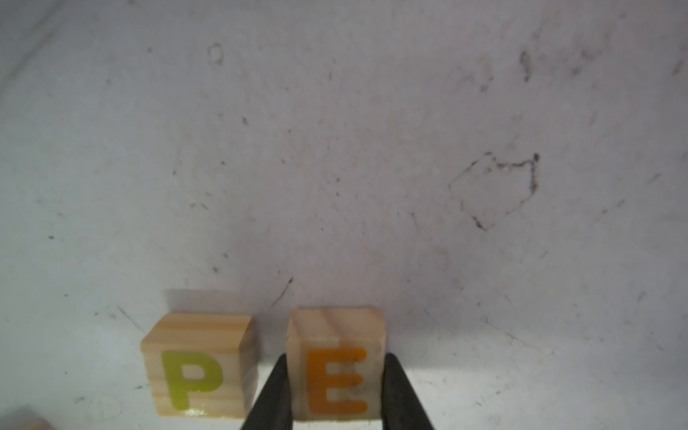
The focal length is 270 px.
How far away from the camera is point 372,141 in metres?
0.076

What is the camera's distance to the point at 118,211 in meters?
0.082

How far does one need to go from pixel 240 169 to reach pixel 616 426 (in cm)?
17.2

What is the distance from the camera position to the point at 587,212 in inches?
3.26

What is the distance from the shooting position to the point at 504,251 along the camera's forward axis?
8.6cm

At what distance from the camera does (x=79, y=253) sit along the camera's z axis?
86mm

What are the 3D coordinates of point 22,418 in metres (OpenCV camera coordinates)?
(-0.134, 0.079, 0.109)

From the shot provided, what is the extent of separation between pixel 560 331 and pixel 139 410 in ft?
0.537

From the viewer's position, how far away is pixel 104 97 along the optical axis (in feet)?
0.236

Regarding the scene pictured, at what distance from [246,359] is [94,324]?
0.058m

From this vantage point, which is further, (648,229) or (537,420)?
(537,420)

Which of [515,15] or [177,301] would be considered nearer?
[515,15]

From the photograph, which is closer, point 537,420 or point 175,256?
point 175,256

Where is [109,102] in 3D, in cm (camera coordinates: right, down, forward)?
(-6.4, -2.8, 7.2)

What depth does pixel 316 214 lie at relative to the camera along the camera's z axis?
82mm

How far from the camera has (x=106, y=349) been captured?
0.321ft

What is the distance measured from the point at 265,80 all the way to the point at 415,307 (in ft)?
0.263

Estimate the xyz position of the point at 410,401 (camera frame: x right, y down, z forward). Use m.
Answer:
(0.018, 0.047, 0.072)

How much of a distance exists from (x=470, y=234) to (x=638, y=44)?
0.059 meters

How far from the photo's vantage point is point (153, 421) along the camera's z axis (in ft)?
0.358

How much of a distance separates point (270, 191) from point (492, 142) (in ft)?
0.212
